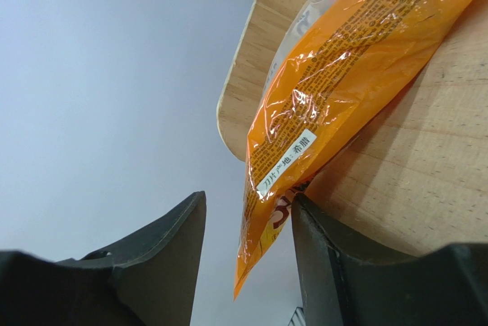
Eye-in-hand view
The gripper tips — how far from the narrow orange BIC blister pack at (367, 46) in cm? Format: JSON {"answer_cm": 8.6}
